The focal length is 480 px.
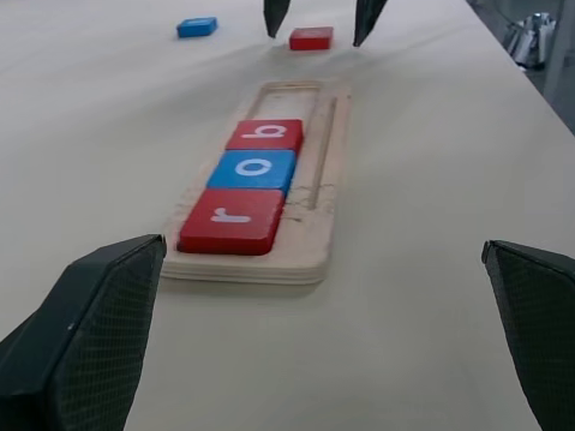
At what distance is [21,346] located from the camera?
0.198 feet

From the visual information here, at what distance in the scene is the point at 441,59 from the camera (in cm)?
30.5

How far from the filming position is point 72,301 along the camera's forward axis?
0.220 ft

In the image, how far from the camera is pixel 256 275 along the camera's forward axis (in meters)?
0.146

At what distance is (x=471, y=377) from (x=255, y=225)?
3.06 inches

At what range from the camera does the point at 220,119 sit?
0.851 feet

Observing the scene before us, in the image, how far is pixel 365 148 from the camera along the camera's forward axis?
0.219 meters

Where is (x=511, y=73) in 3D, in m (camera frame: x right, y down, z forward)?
(0.131, -0.083, 0.276)

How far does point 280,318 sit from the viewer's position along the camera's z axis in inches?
5.35

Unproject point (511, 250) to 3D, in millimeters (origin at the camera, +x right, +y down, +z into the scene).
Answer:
(44, 7, 91)

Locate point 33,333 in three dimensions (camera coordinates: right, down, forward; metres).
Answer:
(-0.034, 0.016, 0.062)

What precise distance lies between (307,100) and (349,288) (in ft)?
0.453

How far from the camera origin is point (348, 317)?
0.436ft

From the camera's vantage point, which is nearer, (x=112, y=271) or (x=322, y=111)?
(x=112, y=271)

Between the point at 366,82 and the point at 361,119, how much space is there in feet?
0.165

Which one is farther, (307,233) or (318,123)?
(318,123)

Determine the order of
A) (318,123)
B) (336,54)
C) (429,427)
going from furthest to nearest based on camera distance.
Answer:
(336,54)
(318,123)
(429,427)

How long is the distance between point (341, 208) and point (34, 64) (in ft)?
1.077

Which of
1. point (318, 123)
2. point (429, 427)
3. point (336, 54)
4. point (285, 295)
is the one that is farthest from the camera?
point (336, 54)

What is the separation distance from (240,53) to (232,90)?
0.245 feet

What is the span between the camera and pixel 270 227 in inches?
5.94

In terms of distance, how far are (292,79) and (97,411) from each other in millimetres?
255
